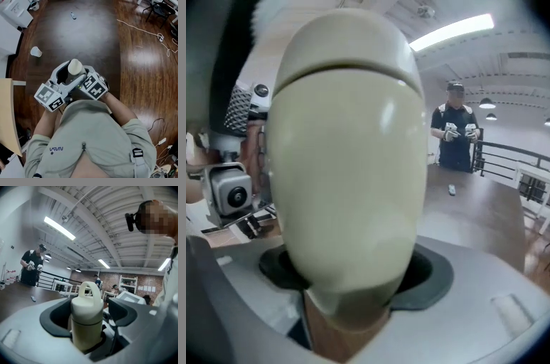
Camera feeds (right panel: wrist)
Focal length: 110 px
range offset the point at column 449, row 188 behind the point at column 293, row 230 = 50.9cm.
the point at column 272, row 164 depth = 5.6cm.
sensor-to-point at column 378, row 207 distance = 5.9cm.
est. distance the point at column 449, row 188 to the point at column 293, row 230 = 73.3cm.
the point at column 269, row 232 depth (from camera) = 110.4cm.
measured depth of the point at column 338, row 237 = 5.6cm.
